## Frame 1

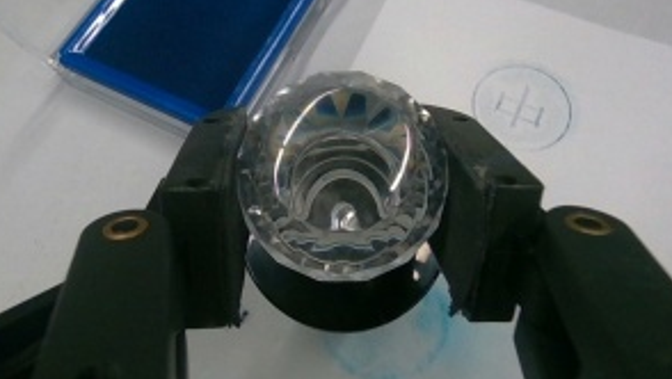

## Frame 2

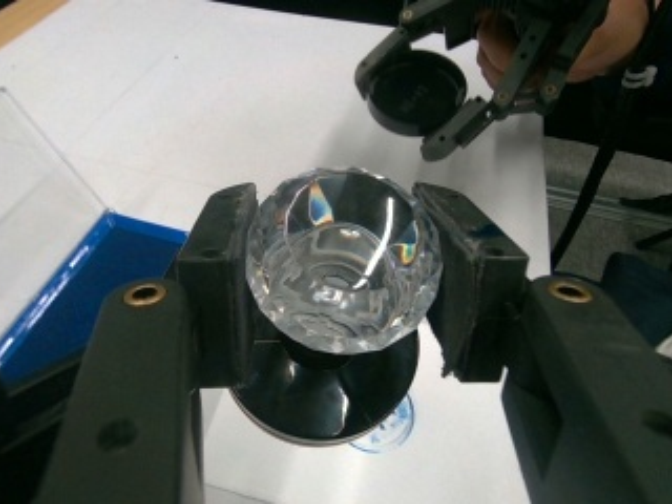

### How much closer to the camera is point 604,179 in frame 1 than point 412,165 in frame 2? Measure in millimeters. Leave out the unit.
144

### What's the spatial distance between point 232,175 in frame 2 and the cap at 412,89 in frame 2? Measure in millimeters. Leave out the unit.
139

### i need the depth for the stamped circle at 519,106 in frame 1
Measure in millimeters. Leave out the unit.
206

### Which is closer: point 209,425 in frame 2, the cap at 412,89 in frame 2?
point 209,425 in frame 2

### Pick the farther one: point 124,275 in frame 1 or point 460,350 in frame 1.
point 460,350 in frame 1

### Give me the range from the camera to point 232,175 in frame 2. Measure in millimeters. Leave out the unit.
321

